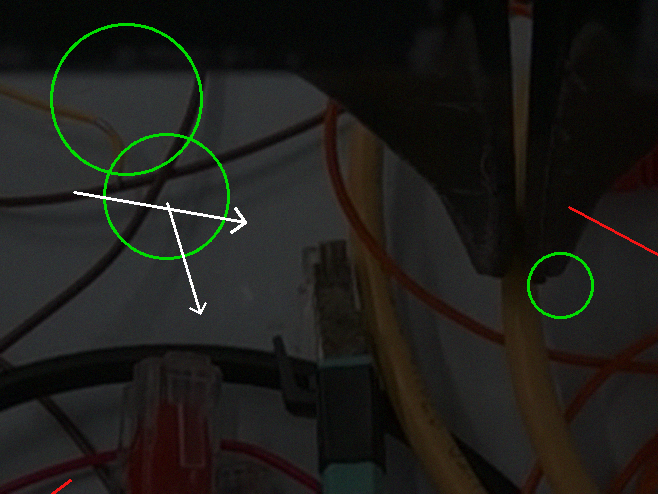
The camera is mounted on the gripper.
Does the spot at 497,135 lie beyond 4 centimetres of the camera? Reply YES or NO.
YES
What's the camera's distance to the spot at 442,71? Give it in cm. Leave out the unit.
7.8
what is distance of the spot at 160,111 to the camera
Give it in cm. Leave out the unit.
20.7
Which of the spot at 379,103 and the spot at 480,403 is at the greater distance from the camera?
spot at 480,403
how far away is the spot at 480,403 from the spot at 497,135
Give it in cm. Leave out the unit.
7.8
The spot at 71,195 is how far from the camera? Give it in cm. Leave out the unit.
20.4
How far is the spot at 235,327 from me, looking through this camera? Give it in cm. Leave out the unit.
18.2
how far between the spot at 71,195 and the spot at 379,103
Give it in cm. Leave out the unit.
12.9
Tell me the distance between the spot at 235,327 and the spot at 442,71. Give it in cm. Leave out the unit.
11.1
